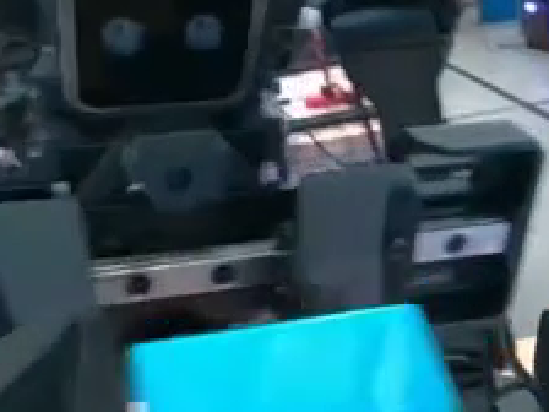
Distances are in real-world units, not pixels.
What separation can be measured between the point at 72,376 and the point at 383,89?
0.489 meters

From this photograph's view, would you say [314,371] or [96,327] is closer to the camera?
[314,371]

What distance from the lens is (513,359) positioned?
675 millimetres

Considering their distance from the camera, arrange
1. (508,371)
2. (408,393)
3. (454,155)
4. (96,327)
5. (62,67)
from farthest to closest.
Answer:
1. (508,371)
2. (454,155)
3. (62,67)
4. (96,327)
5. (408,393)

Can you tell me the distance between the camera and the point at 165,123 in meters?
0.194

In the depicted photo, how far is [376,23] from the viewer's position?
541 mm

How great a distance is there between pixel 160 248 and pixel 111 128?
31 millimetres

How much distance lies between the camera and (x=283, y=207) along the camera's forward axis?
195mm

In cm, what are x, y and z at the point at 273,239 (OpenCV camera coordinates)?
(-0.1, 0.8, 19.7)

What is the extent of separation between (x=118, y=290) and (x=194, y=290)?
18 millimetres

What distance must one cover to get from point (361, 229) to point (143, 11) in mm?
67

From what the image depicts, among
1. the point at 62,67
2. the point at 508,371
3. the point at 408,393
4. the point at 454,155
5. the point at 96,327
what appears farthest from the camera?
the point at 508,371

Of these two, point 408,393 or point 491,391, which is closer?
point 408,393

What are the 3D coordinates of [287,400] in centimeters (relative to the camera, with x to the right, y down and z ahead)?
(0.1, 2.2, 9.1)

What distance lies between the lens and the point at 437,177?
206mm

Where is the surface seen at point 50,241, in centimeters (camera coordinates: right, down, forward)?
(-4.5, 0.7, 15.6)

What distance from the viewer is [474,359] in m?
0.666

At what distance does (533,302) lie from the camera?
277.2 centimetres

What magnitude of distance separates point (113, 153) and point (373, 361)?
0.111m

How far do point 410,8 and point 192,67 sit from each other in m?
0.383

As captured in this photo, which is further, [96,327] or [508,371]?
[508,371]

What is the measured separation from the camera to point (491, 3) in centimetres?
618.3

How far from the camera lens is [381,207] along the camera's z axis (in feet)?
0.582
